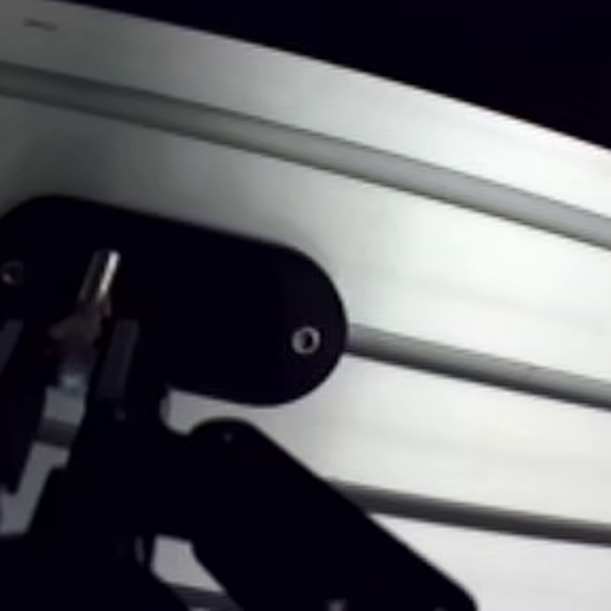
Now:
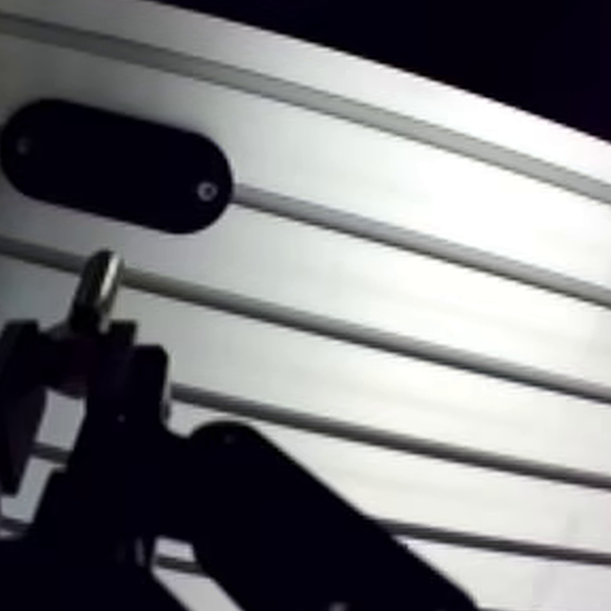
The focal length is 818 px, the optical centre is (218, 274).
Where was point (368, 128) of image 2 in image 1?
[540, 232]
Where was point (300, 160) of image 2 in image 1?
[442, 284]
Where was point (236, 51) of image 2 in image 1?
[347, 117]
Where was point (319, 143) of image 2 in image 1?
[471, 257]
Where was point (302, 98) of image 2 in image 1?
[444, 188]
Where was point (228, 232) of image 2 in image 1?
[332, 394]
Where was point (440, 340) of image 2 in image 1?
out of view
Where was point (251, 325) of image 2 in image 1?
hidden
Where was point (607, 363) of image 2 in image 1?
out of view
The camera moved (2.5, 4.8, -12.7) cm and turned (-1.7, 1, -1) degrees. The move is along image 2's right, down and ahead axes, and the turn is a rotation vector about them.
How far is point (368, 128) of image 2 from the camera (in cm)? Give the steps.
In image 1: (540, 232)
Lens distortion: too large to triangulate
Depth: about 35.6 cm
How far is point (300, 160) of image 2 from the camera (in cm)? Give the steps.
In image 1: (442, 284)
Lens distortion: too large to triangulate
Depth: about 35.9 cm
